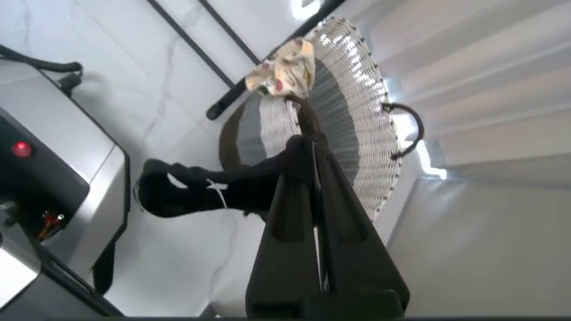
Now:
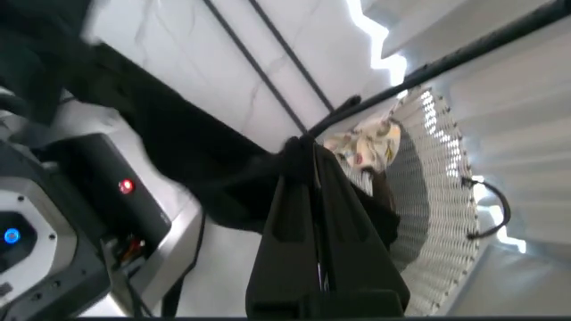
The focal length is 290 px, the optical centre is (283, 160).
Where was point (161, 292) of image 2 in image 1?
[91, 262]
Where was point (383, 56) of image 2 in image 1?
[303, 4]
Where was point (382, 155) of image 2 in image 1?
[301, 78]
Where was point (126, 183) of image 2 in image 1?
[21, 146]
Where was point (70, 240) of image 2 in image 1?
out of view
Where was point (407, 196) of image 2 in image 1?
[337, 134]
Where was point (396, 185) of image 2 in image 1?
[327, 126]
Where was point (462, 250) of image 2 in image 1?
[388, 170]
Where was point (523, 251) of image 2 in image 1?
[443, 177]
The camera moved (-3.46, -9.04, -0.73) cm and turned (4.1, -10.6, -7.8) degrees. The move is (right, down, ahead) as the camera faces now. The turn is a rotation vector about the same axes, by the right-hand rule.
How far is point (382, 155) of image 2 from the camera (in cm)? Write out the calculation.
In image 1: (301, 78)
Lens distortion: small
Without the rotation = (301, 78) rotated by (-4.1, 10.6, 7.8) degrees = (365, 105)
Parallax in y = 105 − 155 = -50 px
Pixels from centre = 105 − 160 = -55 px
Depth = (focal length × move down − pixels from centre × move ahead) ÷ parallax = (290 × (-9.04) − (-55) × (-0.73)) ÷ (-50) = (-2621.6 − 40.15) ÷ (-50) = -2661.75 ÷ (-50) = 53.2 cm
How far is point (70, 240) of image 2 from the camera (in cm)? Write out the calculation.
In image 1: out of view, so can't triangulate
Depth ≈ 37.8 cm
